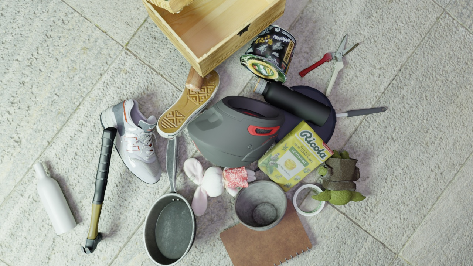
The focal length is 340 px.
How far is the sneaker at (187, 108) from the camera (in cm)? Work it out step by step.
Opposite edges: (216, 72), (161, 136)
Actual span across the line of sight ≈ 23.0 cm
Span in pixels = √((216 − 161)² + (136 − 72)²) = 84 px
Distance = focal length × actual span / span in pixels = 340 × 23.0 / 84 = 93.1 cm
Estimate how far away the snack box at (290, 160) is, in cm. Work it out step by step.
Opposite edges: (270, 178), (318, 135)
Actual span across the line of sight ≈ 17.9 cm
Span in pixels = √((318 − 270)² + (178 − 135)²) = 64 px
Distance = focal length × actual span / span in pixels = 340 × 17.9 / 64 = 95.1 cm
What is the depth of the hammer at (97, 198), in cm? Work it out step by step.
Opposite edges: (112, 127), (90, 253)
Actual span across the line of sight ≈ 32.6 cm
Span in pixels = √((112 − 90)² + (253 − 127)²) = 128 px
Distance = focal length × actual span / span in pixels = 340 × 32.6 / 128 = 86.6 cm
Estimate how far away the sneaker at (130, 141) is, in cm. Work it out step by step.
Opposite edges: (114, 104), (159, 179)
Actual span across the line of sight ≈ 22.8 cm
Span in pixels = √((159 − 114)² + (179 − 104)²) = 87 px
Distance = focal length × actual span / span in pixels = 340 × 22.8 / 87 = 89.1 cm
